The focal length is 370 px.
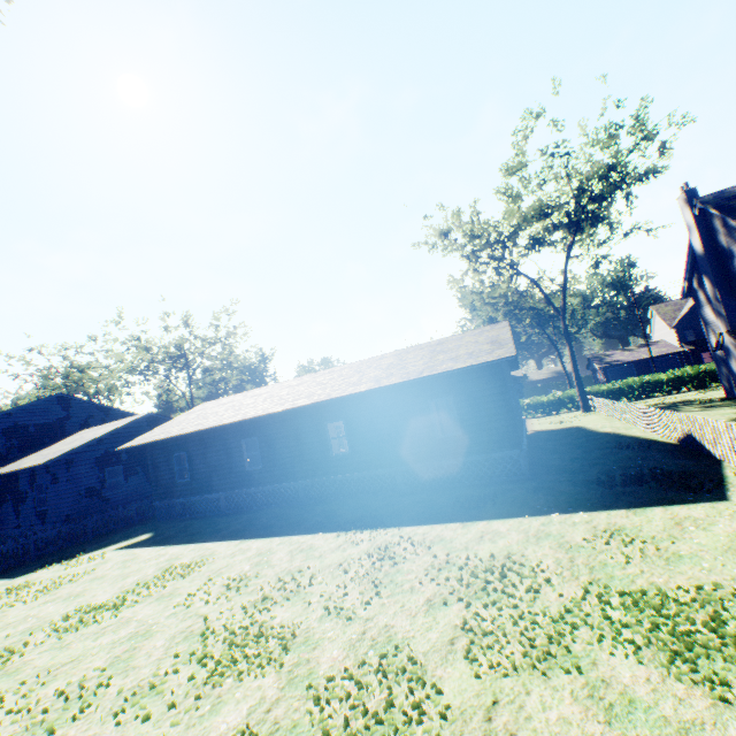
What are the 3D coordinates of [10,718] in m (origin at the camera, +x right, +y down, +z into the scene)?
(-5.59, 5.48, 5.76)

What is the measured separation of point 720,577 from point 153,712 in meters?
8.56

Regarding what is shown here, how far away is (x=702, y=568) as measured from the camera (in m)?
5.91

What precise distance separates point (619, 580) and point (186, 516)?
67.7 feet

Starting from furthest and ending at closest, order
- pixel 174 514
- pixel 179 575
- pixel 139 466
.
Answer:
pixel 139 466 > pixel 174 514 > pixel 179 575

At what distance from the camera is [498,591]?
6.47 metres

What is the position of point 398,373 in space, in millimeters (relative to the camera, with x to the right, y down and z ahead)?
(1311, 223, 15828)

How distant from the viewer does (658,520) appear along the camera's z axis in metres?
7.96

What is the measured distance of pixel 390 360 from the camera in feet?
62.6

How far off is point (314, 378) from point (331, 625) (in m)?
15.5

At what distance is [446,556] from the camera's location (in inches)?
328

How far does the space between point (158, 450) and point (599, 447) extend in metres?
23.0

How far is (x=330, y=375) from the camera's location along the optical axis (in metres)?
20.6

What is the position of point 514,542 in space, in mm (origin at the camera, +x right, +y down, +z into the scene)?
(3331, 3958, 8359)

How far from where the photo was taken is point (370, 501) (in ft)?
49.5

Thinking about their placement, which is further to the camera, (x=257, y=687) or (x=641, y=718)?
(x=257, y=687)

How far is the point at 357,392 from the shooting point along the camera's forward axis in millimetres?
15102

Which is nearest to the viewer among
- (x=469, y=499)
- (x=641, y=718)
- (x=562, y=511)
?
(x=641, y=718)

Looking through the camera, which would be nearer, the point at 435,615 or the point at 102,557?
the point at 435,615

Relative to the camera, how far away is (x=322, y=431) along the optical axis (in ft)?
56.2

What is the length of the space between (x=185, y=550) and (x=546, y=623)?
504 inches

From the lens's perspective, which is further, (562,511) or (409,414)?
(409,414)

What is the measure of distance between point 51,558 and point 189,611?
14242mm
